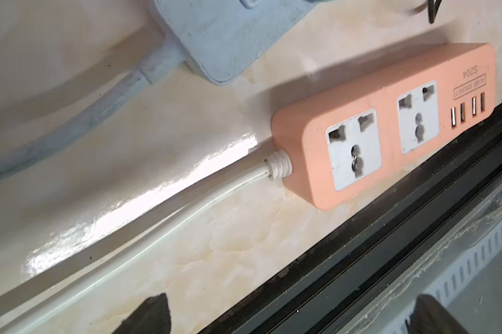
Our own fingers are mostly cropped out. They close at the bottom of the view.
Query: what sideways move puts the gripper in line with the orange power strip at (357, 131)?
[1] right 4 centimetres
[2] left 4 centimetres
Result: [1]
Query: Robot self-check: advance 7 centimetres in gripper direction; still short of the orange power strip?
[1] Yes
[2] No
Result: [1]
